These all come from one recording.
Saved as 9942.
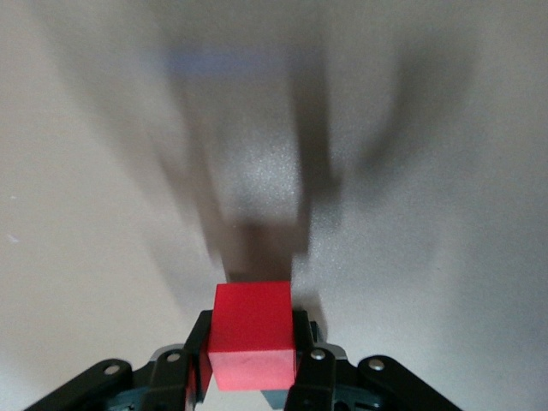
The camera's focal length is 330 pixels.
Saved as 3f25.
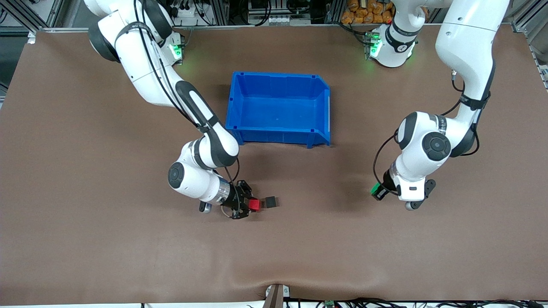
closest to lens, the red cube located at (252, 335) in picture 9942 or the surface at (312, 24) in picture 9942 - the surface at (312, 24) in picture 9942
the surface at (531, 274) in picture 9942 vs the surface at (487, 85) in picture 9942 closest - the surface at (487, 85) in picture 9942
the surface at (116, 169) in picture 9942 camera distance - 5.5 in
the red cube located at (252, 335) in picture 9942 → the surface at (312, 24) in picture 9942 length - 4.6 in
